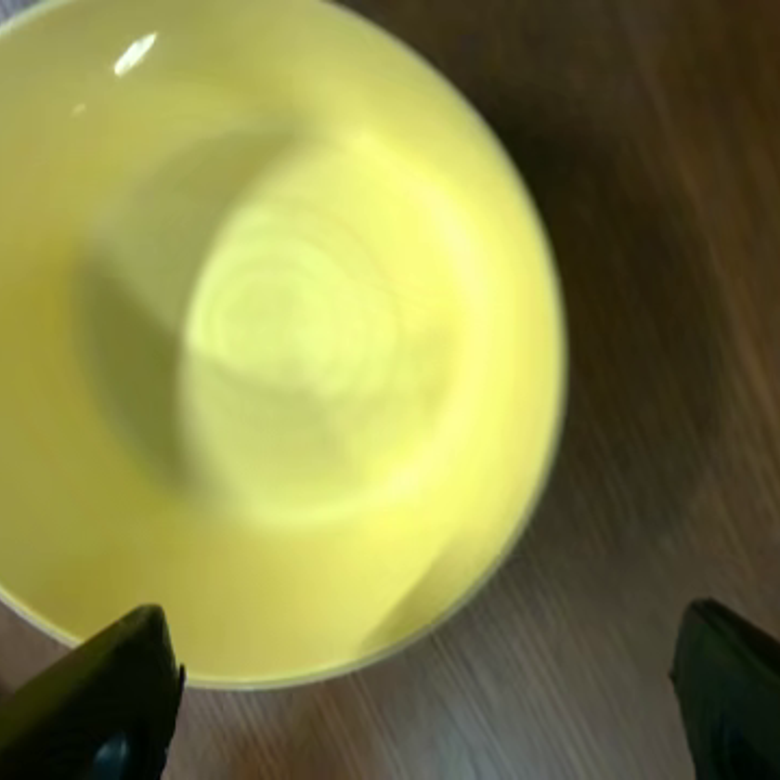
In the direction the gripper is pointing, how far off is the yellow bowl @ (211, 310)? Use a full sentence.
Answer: For the fingertips to be even with the yellow bowl @ (211, 310), the arm must advance 0.082 m.
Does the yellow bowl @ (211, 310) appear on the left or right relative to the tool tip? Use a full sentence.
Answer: Horizontally, the yellow bowl @ (211, 310) is offset from the gripper to the left.
